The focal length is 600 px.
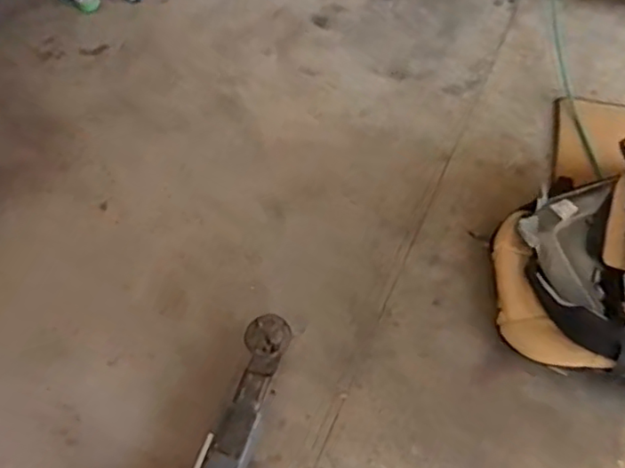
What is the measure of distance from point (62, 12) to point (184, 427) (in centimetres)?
171.2

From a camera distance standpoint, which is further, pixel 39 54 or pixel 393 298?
pixel 39 54

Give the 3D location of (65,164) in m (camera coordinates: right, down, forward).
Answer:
(-0.850, -0.237, 2.044)

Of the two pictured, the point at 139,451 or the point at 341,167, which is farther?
the point at 341,167

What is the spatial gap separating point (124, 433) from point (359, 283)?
2.655ft

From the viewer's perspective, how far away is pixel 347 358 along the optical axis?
1717 mm

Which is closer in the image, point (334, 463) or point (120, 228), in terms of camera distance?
point (334, 463)

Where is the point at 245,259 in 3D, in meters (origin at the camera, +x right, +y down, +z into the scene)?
(-0.214, 0.084, 1.900)

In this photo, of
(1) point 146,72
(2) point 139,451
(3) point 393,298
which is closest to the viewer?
(2) point 139,451

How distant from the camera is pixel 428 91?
2.223 m

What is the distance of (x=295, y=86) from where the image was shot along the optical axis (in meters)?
2.314

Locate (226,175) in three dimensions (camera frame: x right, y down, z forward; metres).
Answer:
(-0.292, -0.196, 2.025)

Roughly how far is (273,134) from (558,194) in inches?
37.45

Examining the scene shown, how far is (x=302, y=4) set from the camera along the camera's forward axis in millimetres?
2477

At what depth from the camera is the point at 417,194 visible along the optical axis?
1.998 m

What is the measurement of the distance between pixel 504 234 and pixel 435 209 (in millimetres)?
246

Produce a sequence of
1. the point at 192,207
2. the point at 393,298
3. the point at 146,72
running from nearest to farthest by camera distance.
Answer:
the point at 393,298 → the point at 192,207 → the point at 146,72

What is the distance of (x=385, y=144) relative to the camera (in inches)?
82.45

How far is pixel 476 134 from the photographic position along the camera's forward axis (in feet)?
6.978

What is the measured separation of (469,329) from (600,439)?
449mm

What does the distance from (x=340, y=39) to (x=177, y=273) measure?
1.168 metres

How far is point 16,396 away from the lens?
63.30 inches

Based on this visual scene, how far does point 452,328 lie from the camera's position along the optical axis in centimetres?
181.7
